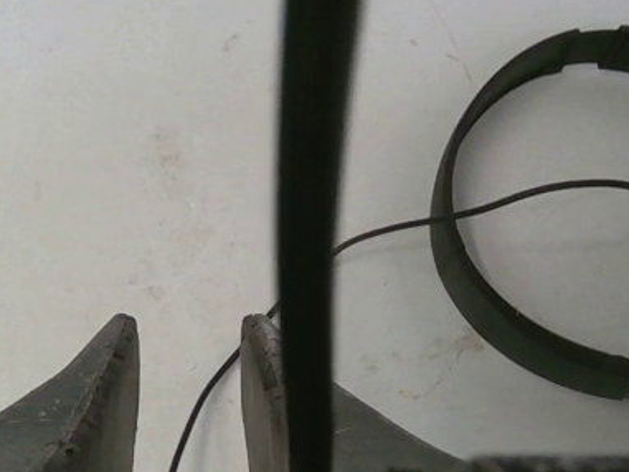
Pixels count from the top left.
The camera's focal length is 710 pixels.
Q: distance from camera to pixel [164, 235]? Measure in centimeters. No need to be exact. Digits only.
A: 29
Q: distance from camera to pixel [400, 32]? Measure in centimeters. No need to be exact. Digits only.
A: 35
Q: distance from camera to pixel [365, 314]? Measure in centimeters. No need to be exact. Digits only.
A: 29
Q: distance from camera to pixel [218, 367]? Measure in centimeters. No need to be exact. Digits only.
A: 27
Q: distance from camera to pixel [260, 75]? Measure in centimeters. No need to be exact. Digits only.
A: 33
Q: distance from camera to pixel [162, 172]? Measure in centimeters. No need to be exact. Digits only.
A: 30
